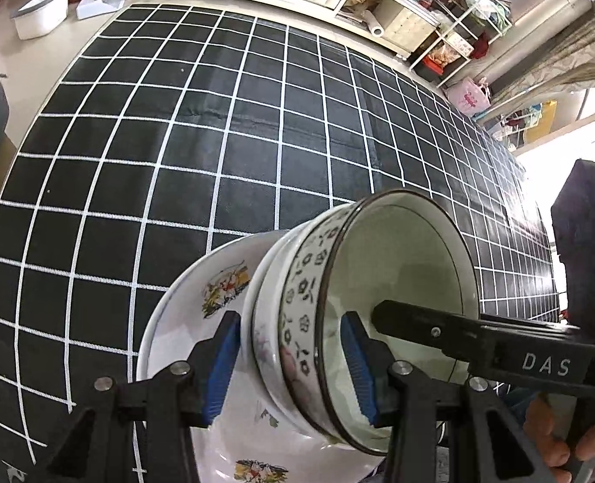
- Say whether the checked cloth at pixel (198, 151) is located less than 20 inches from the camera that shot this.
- yes
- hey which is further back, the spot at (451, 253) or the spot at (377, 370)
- the spot at (451, 253)
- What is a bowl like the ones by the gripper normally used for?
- It is normally used for holding and serving food.
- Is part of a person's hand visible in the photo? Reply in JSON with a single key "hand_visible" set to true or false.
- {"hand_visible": true}
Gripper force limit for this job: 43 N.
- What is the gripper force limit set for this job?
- 43 N
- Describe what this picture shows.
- A gripper with blue pads is around a stack of bowls tipped on their side over a white decorated plate, on a black surface with a white grid.
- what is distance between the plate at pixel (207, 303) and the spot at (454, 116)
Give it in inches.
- 22.6 inches
